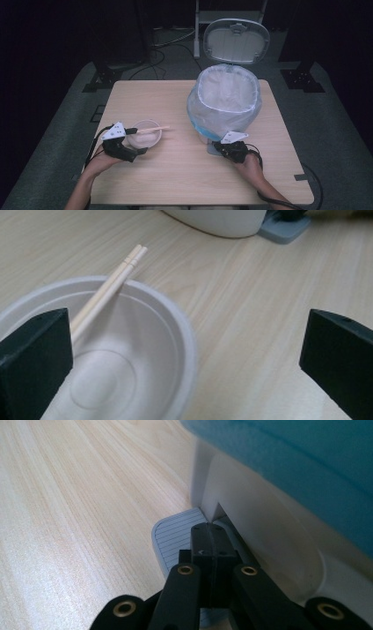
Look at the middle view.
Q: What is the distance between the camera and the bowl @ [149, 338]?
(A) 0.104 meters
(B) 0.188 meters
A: (B) 0.188 meters
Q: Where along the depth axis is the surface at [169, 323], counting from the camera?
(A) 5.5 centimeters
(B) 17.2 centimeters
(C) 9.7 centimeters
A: (B) 17.2 centimeters
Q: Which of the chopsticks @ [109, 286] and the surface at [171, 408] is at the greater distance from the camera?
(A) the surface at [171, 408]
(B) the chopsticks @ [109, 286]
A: (B) the chopsticks @ [109, 286]
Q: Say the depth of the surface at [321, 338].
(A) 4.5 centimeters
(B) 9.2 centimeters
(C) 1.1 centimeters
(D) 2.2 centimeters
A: (B) 9.2 centimeters
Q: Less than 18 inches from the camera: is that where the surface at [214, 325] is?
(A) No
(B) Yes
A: (B) Yes
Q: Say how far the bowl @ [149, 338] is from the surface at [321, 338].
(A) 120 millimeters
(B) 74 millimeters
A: (A) 120 millimeters
